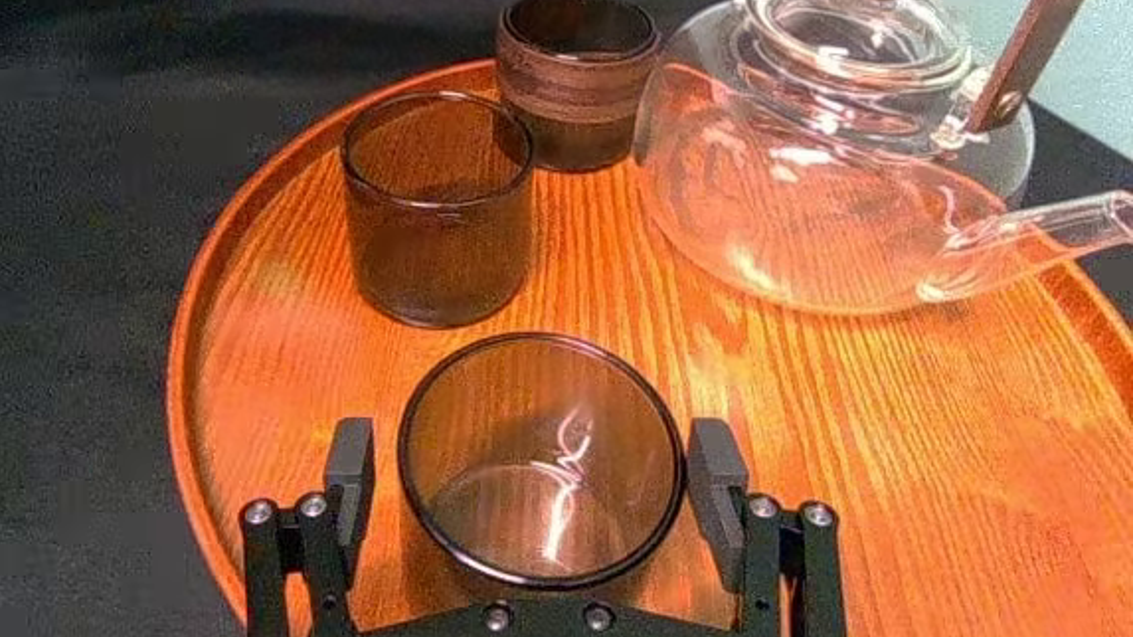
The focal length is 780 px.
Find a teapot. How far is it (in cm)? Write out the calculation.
Pixel: (831, 155)
Edge pixels: (680, 28), (1076, 6)
Span in pixels = √((1076 - 680)² + (28 - 6)²) = 397 px
Physical span ≈ 13.2 cm
Depth = focal length · physical span / span in pixels = 780 · 13.2 / 397 = 25.9 cm
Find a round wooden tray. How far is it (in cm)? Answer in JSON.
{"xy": [963, 432], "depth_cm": 25.3}
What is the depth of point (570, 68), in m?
0.31
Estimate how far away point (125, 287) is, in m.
0.29
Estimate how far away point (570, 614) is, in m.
0.12
